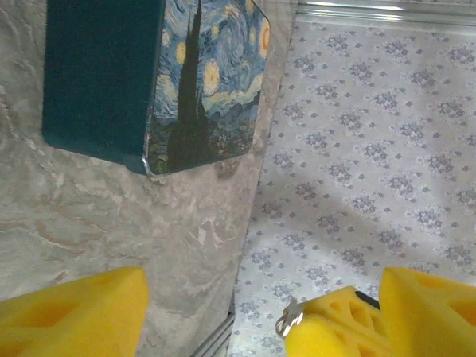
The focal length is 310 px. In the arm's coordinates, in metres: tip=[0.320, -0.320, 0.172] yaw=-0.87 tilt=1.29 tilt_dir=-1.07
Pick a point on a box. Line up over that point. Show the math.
Box: at (207, 79)
Going straight down, the gripper lands: left of the picture
Error right in the picture ≈ 0.126 m
Error up in the picture ≈ 0.009 m
Picture right, in the arm's axes = (cos(yaw), sin(yaw)) = (cos(-0.87), sin(-0.87)) = (0.645, -0.764)
Picture up, in the arm's axes = (-sin(yaw), cos(yaw)) = (0.764, 0.645)
Move = error right × picture right + error up × picture up = 0.126 × (0.645, -0.764) + 0.009 × (0.764, 0.645) = (0.088, -0.090) m
Goal = tip + move = (0.320, -0.320) + (0.088, -0.090) = (0.408, -0.410) m
Distance to move = √(0.088² + (-0.090)²) = 0.126 m
Already lined up (within 0.02 m)? 0.126 ≥ 0.02, so no
